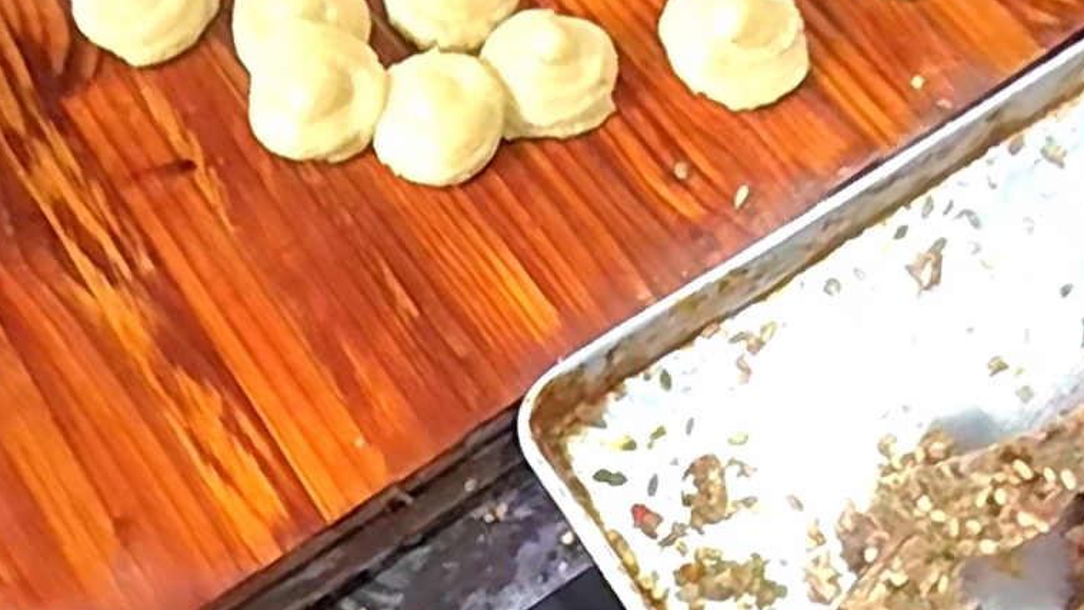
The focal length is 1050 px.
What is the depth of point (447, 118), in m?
0.60
